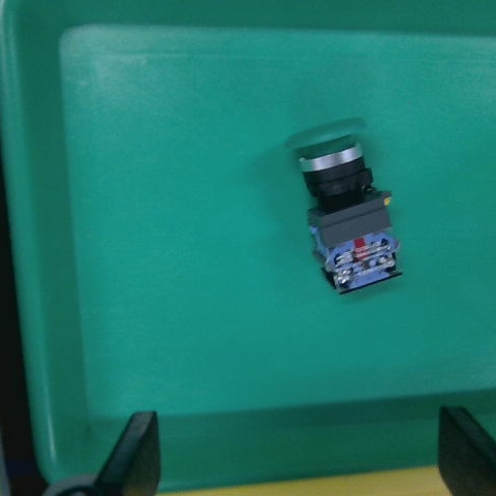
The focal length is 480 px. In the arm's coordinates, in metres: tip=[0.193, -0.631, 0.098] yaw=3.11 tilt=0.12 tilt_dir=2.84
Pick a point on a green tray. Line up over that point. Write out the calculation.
Green tray: at (177, 299)
Spot straight below the gripper: (263, 337)
Error right in the image ≈ -0.044 m
Error up in the image ≈ 0.023 m
Image right, in the arm's axes = (cos(yaw), sin(yaw)) = (cos(3.11), sin(3.11)) = (-1.000, 0.032)
Image up, in the arm's axes = (-sin(yaw), cos(yaw)) = (-0.032, -1.000)
Move = error right × image right + error up × image up = -0.044 × (-1.000, 0.032) + 0.023 × (-0.032, -1.000) = (0.043, -0.024) m
Target = tip + move = (0.193, -0.631) + (0.043, -0.024) = (0.236, -0.655) m
Distance to move = √(0.043² + (-0.024)²) = 0.049 m
Lined up before the move (within 0.02 m)? 0.049 ≥ 0.02, so no
